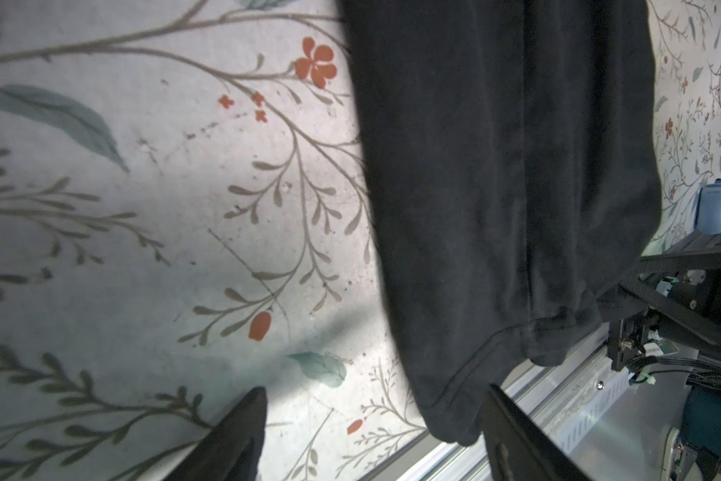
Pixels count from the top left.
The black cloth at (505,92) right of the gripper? yes
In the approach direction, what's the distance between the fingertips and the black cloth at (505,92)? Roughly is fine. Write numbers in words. three inches
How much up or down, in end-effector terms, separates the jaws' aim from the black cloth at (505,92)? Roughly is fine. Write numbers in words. up by four inches
